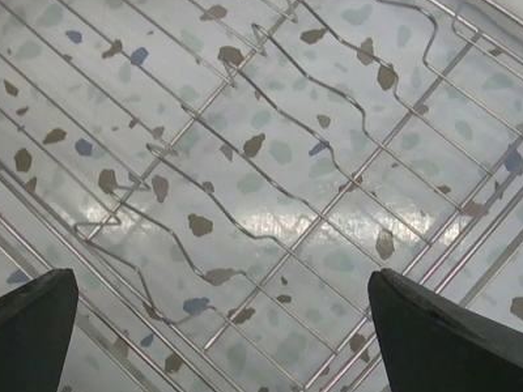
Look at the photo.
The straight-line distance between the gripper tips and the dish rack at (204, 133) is 9.5 in.
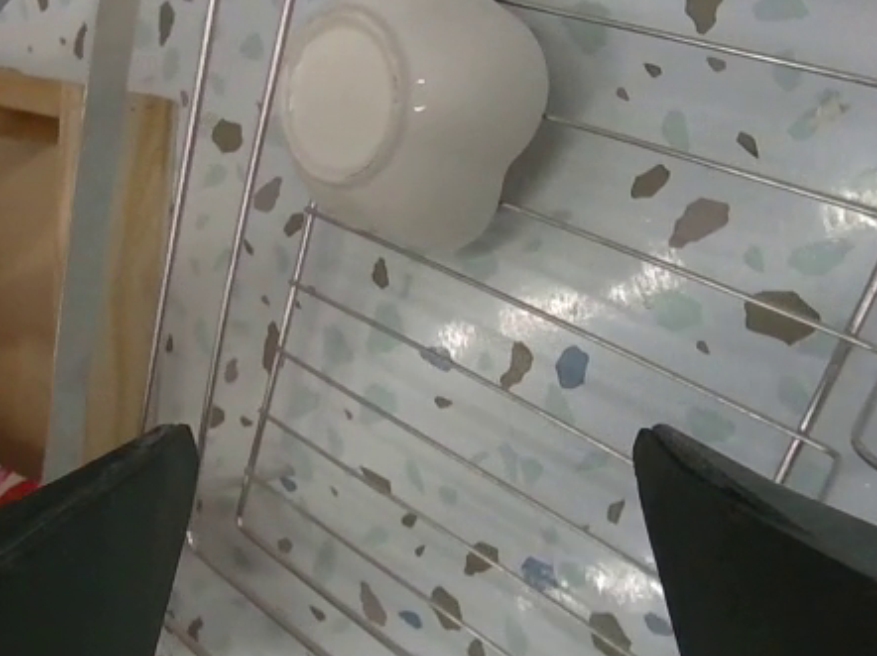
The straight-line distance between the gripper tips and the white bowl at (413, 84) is 4.8 in.
